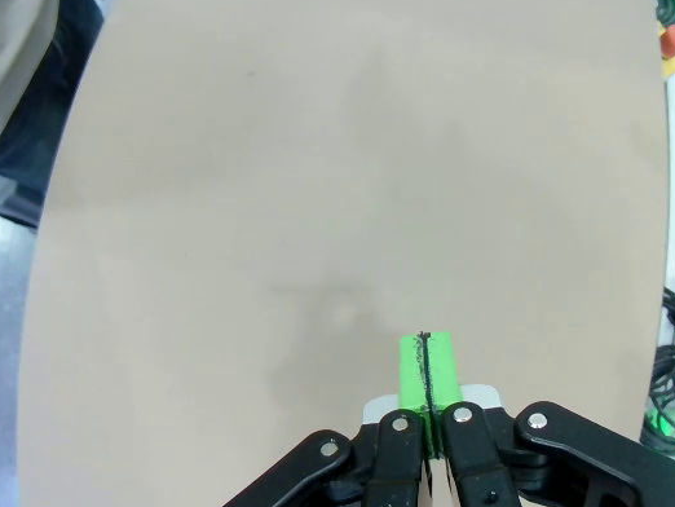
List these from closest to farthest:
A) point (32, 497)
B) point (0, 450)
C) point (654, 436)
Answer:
point (32, 497)
point (654, 436)
point (0, 450)

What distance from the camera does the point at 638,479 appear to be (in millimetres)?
73

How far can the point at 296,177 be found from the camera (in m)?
0.385

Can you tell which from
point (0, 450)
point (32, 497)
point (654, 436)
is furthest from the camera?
point (0, 450)

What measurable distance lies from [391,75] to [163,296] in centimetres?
27.5

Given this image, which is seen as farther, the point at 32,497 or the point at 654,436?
the point at 654,436

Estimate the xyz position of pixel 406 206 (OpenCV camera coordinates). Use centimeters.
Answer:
(5.7, -3.9, 38.1)

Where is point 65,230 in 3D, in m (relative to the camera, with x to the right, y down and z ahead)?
(-0.254, -0.022, 0.385)

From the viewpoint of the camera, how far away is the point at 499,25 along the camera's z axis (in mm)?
398

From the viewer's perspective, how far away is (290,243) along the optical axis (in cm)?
38.0

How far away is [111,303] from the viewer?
0.377 meters

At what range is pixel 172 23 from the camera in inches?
15.68

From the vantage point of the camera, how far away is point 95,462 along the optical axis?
36.1cm

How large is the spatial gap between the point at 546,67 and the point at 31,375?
0.573m

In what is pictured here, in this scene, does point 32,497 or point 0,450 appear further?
point 0,450

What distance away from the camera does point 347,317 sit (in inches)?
14.69

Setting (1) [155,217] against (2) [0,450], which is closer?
(1) [155,217]

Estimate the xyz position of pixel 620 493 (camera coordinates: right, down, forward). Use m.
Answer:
(0.059, 0.051, 0.076)

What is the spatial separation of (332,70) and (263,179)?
0.382 feet

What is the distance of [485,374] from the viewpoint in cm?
36.6

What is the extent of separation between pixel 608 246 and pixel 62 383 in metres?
0.515

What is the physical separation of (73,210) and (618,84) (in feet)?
1.781

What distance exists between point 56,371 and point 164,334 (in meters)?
0.123
